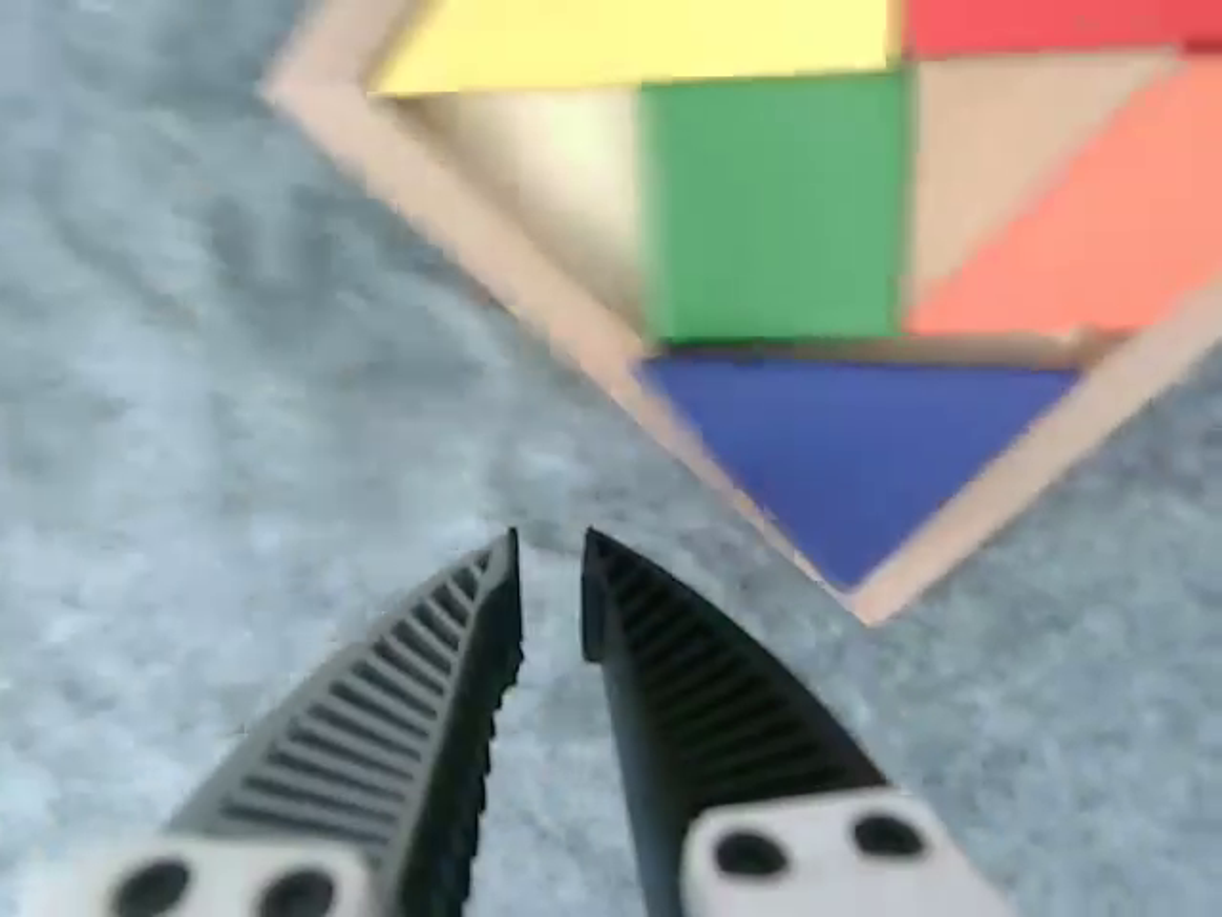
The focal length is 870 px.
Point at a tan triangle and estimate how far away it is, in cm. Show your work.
Pixel: (1012, 155)
Edge pixels: (933, 62), (1049, 189)
Apparent span = √((1049 − 933)² + (189 − 62)²) = 172 px
Physical span ≈ 2.3 cm
Depth = focal length × physical span / apparent span = 870 × 2.3 / 172 = 11.6 cm
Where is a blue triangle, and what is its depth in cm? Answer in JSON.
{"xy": [860, 440], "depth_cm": 12.6}
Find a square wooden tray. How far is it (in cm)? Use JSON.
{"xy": [480, 260], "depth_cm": 12.0}
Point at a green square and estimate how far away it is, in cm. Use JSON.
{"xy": [774, 201], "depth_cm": 11.4}
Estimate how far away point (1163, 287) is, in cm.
11.7
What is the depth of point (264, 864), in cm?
7.0
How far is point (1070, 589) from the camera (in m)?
0.142
